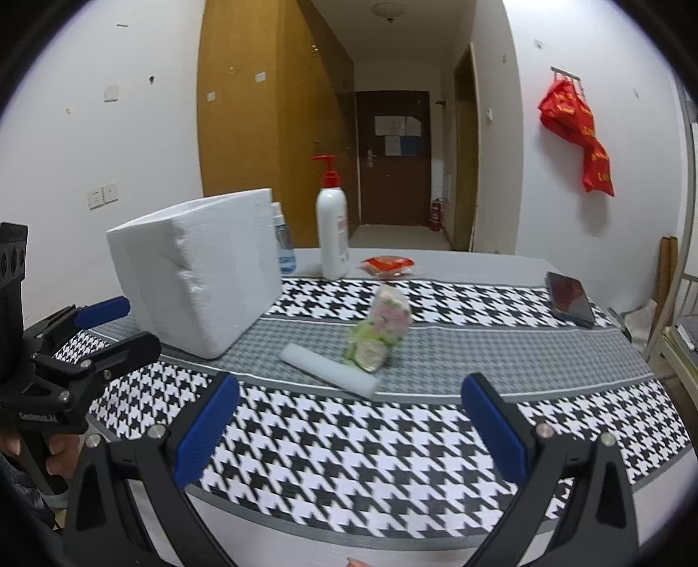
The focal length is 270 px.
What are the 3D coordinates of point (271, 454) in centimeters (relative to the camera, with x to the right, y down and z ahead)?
(-5.9, 11.8, 16.9)

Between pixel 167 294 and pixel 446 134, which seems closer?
pixel 167 294

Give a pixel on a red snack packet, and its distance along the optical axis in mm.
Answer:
[388,265], 420 mm

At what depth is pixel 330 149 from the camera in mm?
2188

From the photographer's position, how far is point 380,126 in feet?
10.421

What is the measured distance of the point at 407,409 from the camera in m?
0.204

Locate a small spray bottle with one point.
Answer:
(284, 244)

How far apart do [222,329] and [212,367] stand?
4.5 cm

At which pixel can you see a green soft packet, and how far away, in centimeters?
[380, 334], 23.5 centimeters

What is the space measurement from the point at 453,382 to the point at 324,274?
0.273m

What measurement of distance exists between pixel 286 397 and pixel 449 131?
3.288 meters

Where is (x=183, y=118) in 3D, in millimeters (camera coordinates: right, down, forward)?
(-998, -1070, 1105)

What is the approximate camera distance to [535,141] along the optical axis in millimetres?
890

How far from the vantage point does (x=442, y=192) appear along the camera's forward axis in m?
3.434

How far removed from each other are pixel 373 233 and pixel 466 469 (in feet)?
11.300

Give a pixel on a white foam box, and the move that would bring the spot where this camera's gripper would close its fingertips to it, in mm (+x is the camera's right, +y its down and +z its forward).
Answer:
[196,273], offset (-147, -59, 95)

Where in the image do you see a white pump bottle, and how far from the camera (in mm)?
(333, 227), 392 mm

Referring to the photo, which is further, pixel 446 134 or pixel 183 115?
pixel 446 134

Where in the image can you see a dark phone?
(569, 297)

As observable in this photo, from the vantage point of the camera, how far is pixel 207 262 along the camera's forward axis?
238mm

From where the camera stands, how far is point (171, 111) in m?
0.987

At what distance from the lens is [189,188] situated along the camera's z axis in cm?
132.9

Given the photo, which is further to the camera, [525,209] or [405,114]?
[405,114]
